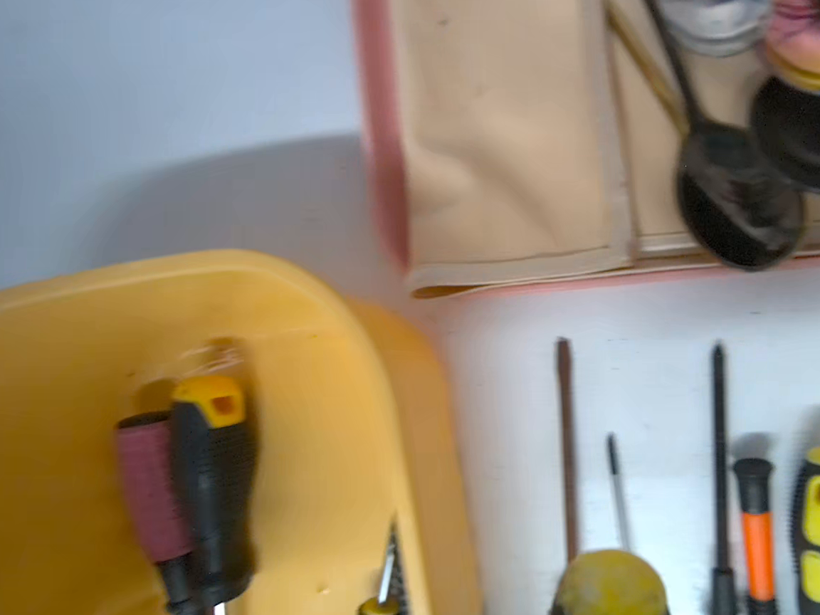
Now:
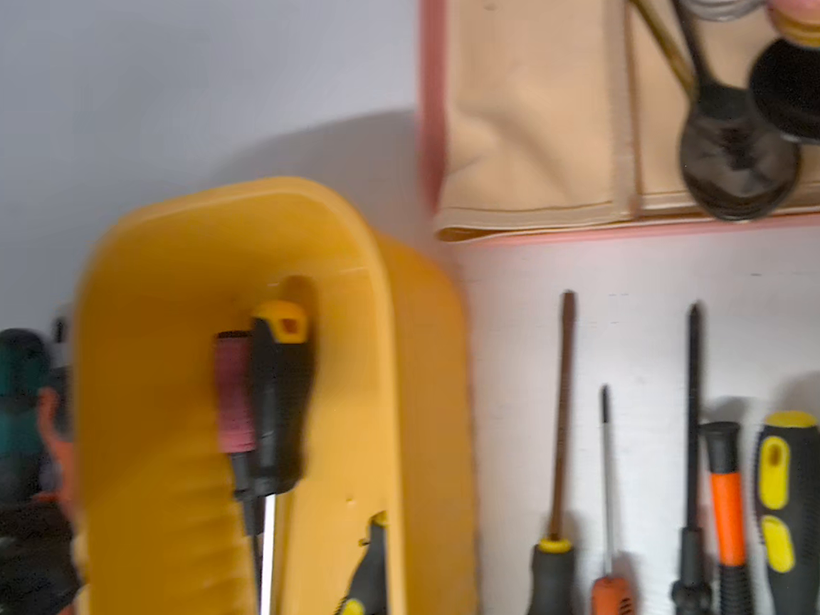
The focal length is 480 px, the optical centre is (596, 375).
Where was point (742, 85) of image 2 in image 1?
[741, 125]
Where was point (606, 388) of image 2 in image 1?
[611, 437]
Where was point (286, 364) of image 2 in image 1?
[227, 452]
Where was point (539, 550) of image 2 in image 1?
[560, 614]
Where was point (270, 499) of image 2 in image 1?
[220, 606]
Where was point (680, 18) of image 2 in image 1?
[667, 48]
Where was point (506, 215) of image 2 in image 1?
[491, 266]
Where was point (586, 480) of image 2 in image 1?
[599, 532]
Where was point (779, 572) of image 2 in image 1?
[816, 602]
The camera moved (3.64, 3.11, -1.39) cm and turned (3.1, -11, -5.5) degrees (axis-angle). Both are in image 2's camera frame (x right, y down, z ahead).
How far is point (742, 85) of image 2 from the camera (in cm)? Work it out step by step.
Match in image 1: (741, 125)
Lens distortion: small, but non-square pixels can throw off triangulation
Depth by eye ~ 17.8 cm
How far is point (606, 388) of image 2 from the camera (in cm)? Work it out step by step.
Match in image 1: (611, 437)
Lens distortion: small
Without the rotation = (611, 437) rotated by (-3.1, 11, 5.5) degrees = (698, 471)
Parallax in x = 698 - 606 = 92 px
Pixels from centre = 698 - 596 = 102 px
Depth = (focal length * move right - pixels from centre * move ahead) / parallax = (480 * 3.64 - 102 * (-1.39)) / 92 = (1747.2 - (-141.78)) / 92 = 1888.98 / 92 = 20.5 cm
